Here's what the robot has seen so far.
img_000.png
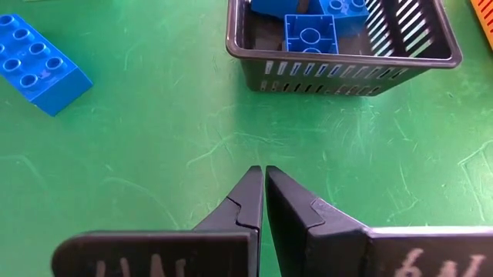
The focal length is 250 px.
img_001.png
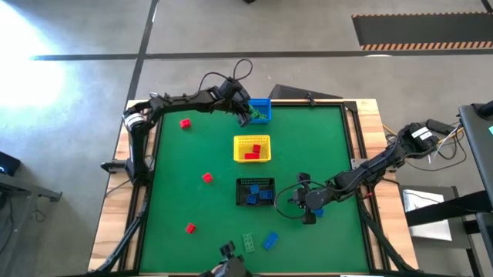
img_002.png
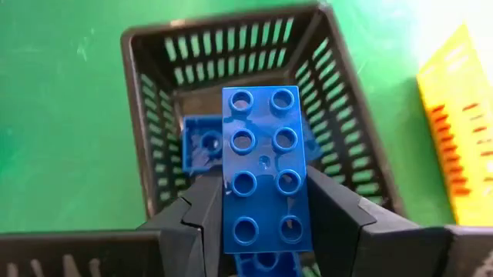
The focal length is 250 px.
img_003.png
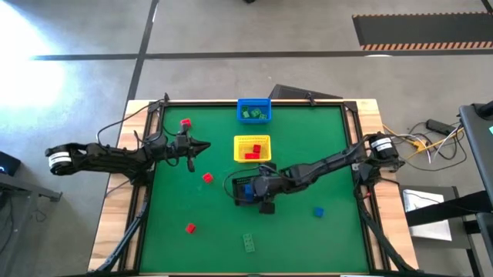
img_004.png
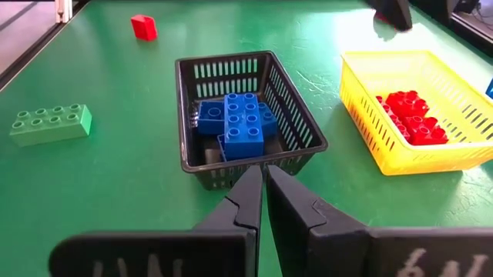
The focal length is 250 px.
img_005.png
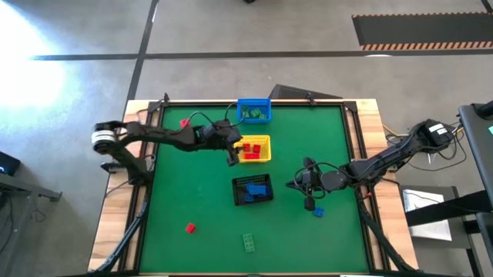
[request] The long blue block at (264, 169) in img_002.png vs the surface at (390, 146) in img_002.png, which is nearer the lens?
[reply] long blue block at (264, 169) in img_002.png
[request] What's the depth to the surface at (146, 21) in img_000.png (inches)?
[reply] 7.4
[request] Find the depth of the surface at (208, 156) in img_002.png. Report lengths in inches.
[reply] 5.5
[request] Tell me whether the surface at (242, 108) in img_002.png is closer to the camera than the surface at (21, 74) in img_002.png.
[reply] Yes
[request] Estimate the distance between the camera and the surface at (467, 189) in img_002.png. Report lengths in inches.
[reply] 6.1
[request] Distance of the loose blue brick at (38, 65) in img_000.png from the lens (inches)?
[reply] 5.7
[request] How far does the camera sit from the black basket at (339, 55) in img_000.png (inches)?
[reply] 4.6
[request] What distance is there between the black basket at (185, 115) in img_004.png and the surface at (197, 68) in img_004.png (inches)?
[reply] 3.2
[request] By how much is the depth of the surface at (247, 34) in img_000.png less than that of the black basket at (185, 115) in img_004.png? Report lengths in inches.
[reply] 1.5
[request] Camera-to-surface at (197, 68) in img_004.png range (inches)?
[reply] 10.9
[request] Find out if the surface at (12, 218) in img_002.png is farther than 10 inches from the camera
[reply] No
